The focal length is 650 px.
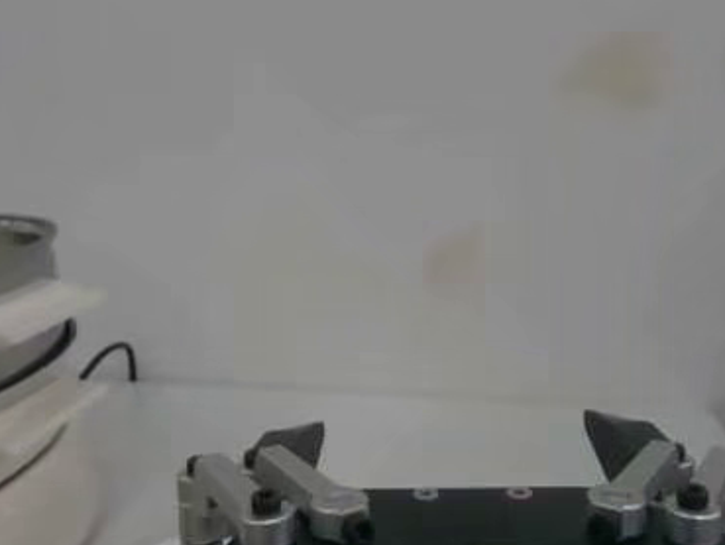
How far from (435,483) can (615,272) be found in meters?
0.255

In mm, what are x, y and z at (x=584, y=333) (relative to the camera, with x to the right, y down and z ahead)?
(216, 59, 608)

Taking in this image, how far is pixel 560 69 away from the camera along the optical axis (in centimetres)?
54.9

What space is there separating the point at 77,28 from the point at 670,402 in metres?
0.675

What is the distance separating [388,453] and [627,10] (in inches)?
16.90

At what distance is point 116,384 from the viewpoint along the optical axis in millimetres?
738

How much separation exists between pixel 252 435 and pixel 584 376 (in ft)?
1.062

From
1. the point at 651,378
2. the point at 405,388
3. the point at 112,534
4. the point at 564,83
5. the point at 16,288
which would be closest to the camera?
the point at 16,288

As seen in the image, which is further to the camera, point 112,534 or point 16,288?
point 112,534

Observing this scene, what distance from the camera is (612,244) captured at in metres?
0.580

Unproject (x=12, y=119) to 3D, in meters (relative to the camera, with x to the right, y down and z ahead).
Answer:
(-0.350, -0.154, 0.688)

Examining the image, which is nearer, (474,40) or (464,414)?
(474,40)

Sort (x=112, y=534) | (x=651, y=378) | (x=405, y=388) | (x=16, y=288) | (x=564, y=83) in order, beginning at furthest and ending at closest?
(x=405, y=388), (x=651, y=378), (x=564, y=83), (x=112, y=534), (x=16, y=288)

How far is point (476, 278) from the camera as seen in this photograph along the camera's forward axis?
24.31 inches

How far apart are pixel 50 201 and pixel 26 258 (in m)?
0.341

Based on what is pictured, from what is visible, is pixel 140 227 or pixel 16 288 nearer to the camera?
pixel 16 288

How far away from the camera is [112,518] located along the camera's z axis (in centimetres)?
50.8

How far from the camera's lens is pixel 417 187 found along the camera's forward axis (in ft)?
1.988

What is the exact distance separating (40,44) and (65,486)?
1.421ft

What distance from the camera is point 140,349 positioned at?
72.7cm

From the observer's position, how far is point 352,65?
0.589 m

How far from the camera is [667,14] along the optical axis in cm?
51.8

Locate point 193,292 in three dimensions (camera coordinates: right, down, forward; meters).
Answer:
(-0.172, 0.021, 0.691)
